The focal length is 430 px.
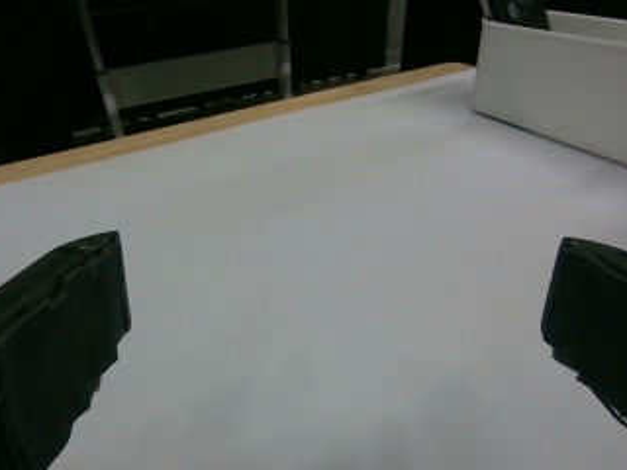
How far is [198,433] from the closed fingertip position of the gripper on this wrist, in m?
0.12

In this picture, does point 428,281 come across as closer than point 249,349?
No

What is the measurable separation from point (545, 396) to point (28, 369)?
0.696 feet

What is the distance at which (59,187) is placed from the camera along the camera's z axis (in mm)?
361

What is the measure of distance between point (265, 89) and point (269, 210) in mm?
1985

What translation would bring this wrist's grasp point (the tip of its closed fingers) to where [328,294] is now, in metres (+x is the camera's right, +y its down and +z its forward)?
(0.004, 0.028, 0.140)

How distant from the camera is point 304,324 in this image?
23.5 centimetres

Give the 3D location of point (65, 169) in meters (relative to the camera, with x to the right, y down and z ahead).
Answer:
(-0.234, -0.062, 0.390)

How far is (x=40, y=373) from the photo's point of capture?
0.204ft

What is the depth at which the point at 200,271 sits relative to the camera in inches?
10.70

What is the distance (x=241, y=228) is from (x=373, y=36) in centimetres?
259.4

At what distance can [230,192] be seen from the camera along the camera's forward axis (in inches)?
13.80

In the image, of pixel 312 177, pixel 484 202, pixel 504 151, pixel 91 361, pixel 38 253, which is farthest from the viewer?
pixel 504 151

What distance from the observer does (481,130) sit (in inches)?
17.79

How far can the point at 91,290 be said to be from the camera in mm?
75

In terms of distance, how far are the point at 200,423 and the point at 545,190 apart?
1.025ft

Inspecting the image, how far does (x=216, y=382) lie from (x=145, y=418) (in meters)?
0.04

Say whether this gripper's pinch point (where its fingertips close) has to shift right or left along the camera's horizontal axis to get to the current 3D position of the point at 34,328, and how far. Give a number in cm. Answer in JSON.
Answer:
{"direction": "left", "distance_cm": 4.6}

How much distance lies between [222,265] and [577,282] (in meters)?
0.22

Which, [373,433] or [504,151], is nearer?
[373,433]

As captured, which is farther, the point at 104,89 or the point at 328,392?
the point at 104,89

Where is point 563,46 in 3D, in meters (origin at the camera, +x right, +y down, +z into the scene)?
(0.221, -0.168, 0.383)

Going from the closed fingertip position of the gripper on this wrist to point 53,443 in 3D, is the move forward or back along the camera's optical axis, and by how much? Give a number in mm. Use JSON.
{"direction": "back", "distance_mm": 48}

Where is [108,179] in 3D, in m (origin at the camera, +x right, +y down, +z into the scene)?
(-0.184, -0.050, 0.373)

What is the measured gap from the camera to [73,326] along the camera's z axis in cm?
7.0

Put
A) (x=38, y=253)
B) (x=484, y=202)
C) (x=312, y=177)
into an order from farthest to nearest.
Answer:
1. (x=312, y=177)
2. (x=484, y=202)
3. (x=38, y=253)

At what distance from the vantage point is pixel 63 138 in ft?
5.08
